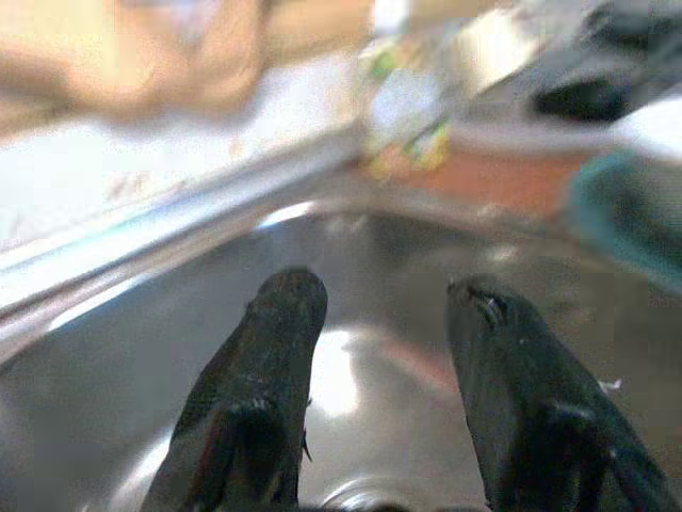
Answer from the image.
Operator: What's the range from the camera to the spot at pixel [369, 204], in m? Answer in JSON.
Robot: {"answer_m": 0.373}
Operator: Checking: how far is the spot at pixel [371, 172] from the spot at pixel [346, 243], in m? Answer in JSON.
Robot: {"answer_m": 0.090}
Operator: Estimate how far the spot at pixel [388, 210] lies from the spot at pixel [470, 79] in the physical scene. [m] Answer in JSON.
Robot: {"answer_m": 0.240}
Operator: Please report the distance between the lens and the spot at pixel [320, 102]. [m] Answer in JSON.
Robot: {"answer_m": 0.477}
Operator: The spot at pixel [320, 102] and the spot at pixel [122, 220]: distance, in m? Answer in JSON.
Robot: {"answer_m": 0.240}
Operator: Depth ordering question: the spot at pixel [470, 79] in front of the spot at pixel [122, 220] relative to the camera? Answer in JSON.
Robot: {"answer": false}
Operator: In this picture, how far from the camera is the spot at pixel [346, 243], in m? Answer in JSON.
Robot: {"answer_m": 0.388}
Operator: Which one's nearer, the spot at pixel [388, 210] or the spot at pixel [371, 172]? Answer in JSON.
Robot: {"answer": "spot at pixel [388, 210]"}
